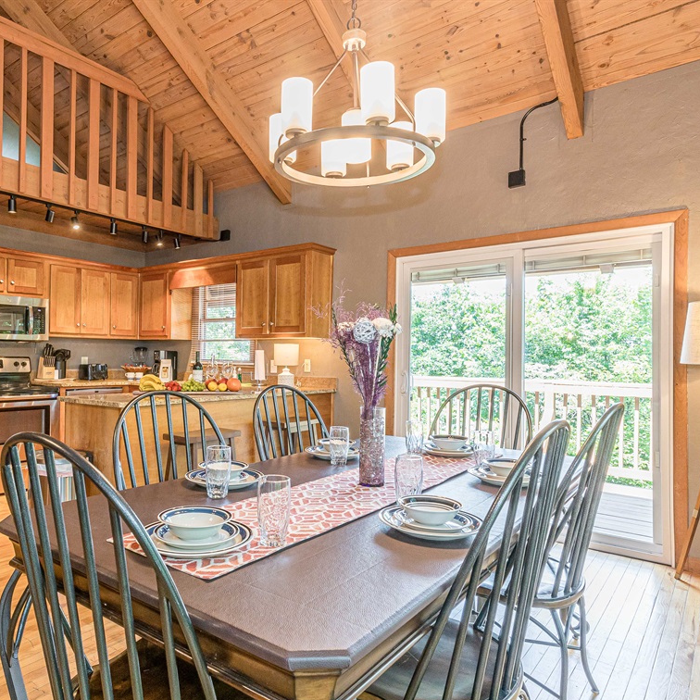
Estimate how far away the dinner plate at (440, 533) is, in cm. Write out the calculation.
Edge pixels: (379, 515), (481, 524)
Actual size ≈ 25.9 cm
Size in the image = √((481 - 379)² + (524 - 515)²) = 102 px
Focal length ≈ 540 px
Distance from the camera = focal length × actual size / size in the image = 540 × 25.9 / 102 = 137.1 cm
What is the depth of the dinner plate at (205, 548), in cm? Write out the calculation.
Edge pixels: (150, 538), (251, 535)
Actual size ≈ 22.2 cm
Size in the image = √((251 - 150)² + (538 - 535)²) = 101 px
Distance from the camera = focal length × actual size / size in the image = 540 × 22.2 / 101 = 118.7 cm
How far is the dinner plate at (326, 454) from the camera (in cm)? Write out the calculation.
Edge pixels: (306, 452), (358, 452)
Actual size ≈ 22.3 cm
Size in the image = 358 - 306 = 52 px
Distance from the camera = focal length × actual size / size in the image = 540 × 22.3 / 52 = 231.6 cm
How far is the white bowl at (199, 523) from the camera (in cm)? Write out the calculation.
Edge pixels: (159, 517), (229, 517)
Actual size ≈ 17.5 cm
Size in the image = 229 - 159 = 70 px
Distance from the camera = focal length × actual size / size in the image = 540 × 17.5 / 70 = 135.0 cm
